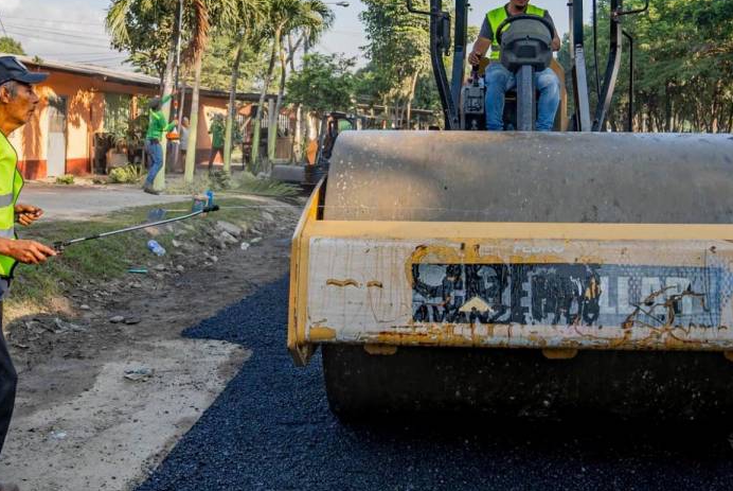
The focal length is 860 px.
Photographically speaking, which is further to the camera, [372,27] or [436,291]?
[372,27]

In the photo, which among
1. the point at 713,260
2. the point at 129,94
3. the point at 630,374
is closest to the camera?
the point at 713,260

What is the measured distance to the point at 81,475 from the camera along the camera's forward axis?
3619 mm

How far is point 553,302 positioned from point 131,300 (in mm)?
5386

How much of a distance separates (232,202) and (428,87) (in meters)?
24.7

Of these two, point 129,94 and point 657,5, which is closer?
point 129,94

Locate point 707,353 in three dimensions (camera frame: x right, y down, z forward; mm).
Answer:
(1262, 397, 3232)

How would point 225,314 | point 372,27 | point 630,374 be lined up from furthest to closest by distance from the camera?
point 372,27
point 225,314
point 630,374

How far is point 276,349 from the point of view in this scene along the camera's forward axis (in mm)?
5692

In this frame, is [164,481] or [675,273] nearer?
[675,273]

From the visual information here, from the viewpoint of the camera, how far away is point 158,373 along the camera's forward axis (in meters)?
5.25

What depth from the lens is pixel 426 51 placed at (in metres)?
32.1

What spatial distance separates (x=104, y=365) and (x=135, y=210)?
669 cm

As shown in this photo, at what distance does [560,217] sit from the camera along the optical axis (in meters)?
3.38

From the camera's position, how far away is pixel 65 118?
20899 mm

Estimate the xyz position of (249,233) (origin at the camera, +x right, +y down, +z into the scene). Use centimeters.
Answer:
(-161, -17, 1189)

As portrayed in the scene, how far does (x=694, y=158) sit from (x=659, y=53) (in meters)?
32.4

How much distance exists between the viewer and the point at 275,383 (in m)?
4.84

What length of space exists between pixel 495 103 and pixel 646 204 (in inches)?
64.1

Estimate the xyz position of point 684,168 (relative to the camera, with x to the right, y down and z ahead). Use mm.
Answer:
(1265, -309, 3418)

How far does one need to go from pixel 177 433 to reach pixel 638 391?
210 cm

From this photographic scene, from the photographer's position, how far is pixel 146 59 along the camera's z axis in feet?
71.2

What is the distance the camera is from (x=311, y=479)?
346 cm
